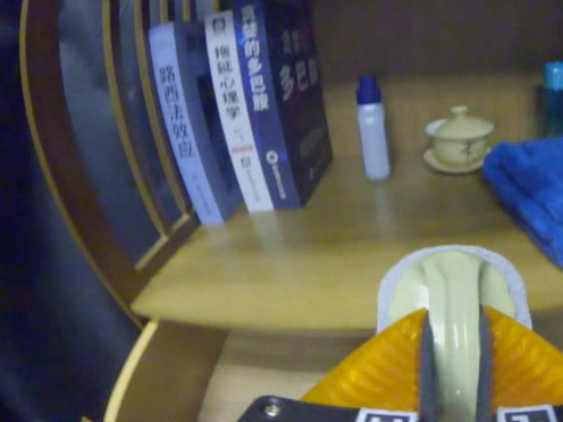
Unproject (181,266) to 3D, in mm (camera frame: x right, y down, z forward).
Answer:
(-108, 63, 372)

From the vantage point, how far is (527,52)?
374 millimetres

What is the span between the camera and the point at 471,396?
0.311 ft

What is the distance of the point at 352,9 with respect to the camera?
1.398ft

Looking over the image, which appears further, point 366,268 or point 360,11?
point 360,11

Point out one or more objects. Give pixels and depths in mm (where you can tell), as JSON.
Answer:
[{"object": "small lidded ceramic cup", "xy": [460, 141], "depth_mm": 361}, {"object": "brush", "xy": [453, 294]}, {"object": "slim white bottle", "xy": [372, 129], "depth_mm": 404}, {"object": "books", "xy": [244, 99], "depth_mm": 373}, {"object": "countertop", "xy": [313, 259], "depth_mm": 326}]

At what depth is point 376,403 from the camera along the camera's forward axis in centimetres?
8.1

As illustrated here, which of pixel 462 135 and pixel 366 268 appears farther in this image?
pixel 462 135

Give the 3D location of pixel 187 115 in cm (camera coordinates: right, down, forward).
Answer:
(-10.5, -10.5, 37.2)

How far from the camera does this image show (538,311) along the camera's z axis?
19.1 cm

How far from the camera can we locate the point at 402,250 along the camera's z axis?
30.0 centimetres

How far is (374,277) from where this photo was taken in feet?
0.918

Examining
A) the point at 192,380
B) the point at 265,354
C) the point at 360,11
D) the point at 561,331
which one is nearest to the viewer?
the point at 561,331

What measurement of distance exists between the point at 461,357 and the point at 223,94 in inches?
13.94

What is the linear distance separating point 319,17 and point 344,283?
394 millimetres

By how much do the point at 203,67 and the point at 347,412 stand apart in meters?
0.395

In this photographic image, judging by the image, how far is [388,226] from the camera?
13.37 inches

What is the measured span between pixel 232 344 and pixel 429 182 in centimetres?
31.8
